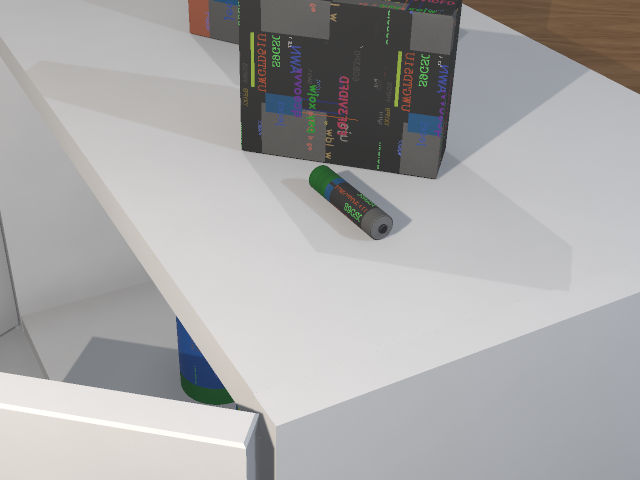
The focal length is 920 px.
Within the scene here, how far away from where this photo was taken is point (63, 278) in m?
0.727

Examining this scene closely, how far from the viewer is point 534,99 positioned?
0.450 m

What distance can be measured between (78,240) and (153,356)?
11.0cm

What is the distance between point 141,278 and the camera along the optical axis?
0.763 metres

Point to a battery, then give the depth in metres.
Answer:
(351,202), 0.343 metres

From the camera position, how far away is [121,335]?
2.323ft

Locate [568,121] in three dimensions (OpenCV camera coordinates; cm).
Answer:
(11.8, -5.6, 43.0)

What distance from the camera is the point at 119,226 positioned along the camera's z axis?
363mm

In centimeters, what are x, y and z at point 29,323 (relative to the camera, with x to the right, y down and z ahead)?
(-22.4, 6.4, 71.8)

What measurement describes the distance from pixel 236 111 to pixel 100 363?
1.045 feet

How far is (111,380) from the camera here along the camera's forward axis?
665mm

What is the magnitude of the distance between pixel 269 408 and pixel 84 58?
0.909 feet

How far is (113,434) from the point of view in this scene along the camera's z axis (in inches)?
10.14

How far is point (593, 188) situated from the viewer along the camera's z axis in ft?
1.233
